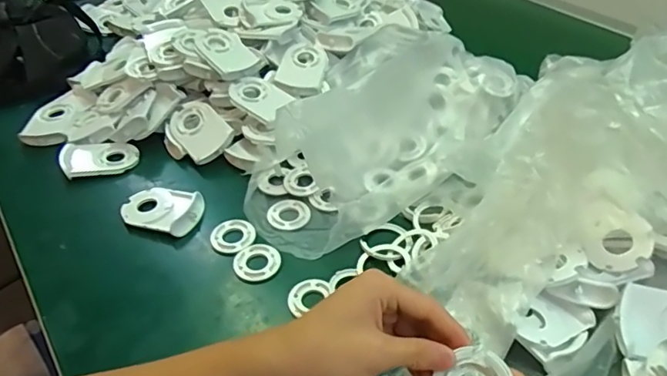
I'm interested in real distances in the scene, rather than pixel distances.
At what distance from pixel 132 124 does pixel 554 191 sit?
47.3cm

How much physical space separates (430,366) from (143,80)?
0.51m

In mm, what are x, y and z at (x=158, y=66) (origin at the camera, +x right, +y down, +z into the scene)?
(-221, -153, 667)

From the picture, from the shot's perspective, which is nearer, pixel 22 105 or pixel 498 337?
pixel 498 337

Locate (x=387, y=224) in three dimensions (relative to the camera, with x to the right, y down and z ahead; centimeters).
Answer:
(5.4, 3.7, 53.7)

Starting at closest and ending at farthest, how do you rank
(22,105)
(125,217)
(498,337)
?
(498,337)
(125,217)
(22,105)

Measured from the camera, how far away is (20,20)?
0.81 metres

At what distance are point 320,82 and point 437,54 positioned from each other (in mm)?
156

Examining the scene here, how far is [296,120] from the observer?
1.617 feet

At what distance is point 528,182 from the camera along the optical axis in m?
0.43

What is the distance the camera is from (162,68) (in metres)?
0.67

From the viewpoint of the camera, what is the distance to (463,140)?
22.87 inches

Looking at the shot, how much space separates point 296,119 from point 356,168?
0.397 feet

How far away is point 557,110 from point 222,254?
1.079 ft

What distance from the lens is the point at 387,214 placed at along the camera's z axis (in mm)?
537

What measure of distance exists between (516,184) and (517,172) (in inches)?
0.41

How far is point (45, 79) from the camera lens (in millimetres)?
766

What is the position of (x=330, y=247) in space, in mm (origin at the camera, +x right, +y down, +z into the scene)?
(-3, 58, 515)

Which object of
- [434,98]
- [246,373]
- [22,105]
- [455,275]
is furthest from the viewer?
[22,105]

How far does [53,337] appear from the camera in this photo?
0.45 meters

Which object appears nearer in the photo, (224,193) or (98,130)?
(224,193)

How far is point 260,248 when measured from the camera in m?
0.52

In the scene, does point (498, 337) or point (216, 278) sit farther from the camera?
point (216, 278)
